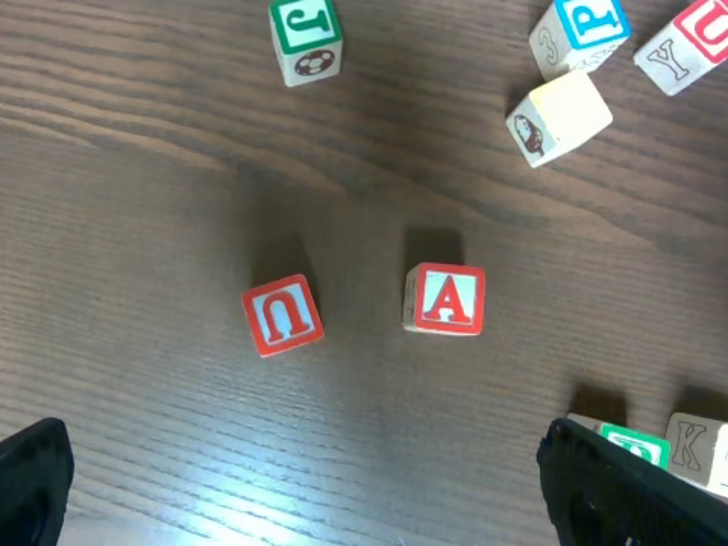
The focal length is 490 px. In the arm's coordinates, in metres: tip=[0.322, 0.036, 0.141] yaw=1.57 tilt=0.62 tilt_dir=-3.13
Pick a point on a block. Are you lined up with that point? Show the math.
Block: at (278, 302)
Spot straight below the gripper: (300, 391)
Gap right in the picture ≈ -0.010 m
Gap up in the picture ≈ 0.040 m
Picture right, in the arm's axes = (cos(yaw), sin(yaw)) = (cos(1.57), sin(1.57)) = (0.001, 1.000)
Picture up, in the arm's axes = (-sin(yaw), cos(yaw)) = (-1.000, 0.001)
Move = gap right · picture right + gap up · picture up = -0.010 · (0.001, 1.000) + 0.040 · (-1.000, 0.001) = (-0.040, -0.010) m
Goal = tip + move = (0.322, 0.036) + (-0.040, -0.010) = (0.282, 0.026) m
Length of the move = √((-0.040)² + (-0.010)²) = 0.041 m
Lined up (within 0.02 m)? 0.041 ≥ 0.02, so no
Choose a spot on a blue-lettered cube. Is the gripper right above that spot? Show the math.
Blue-lettered cube: at (581, 31)
Spot straight below the gripper: (300, 391)
Gap right in the picture ≈ 0.133 m
Gap up in the picture ≈ 0.170 m
Picture right, in the arm's axes = (cos(yaw), sin(yaw)) = (cos(1.57), sin(1.57)) = (0.001, 1.000)
Picture up, in the arm's axes = (-sin(yaw), cos(yaw)) = (-1.000, 0.001)
Move = gap right · picture right + gap up · picture up = 0.133 · (0.001, 1.000) + 0.170 · (-1.000, 0.001) = (-0.170, 0.133) m
Goal = tip + move = (0.322, 0.036) + (-0.170, 0.133) = (0.152, 0.169) m
Length of the move = √((-0.170)² + 0.133²) = 0.216 m
Lined up (within 0.02 m)? 0.216 ≥ 0.02, so no
